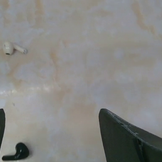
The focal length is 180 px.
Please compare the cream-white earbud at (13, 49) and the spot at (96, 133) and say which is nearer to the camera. the spot at (96, 133)
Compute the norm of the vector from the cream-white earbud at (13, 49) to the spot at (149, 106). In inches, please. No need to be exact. approx. 7 in
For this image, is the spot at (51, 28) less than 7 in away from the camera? no
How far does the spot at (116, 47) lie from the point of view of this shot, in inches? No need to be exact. approx. 10 in
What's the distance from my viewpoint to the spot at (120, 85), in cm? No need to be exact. approx. 23 cm
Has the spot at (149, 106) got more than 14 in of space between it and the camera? no
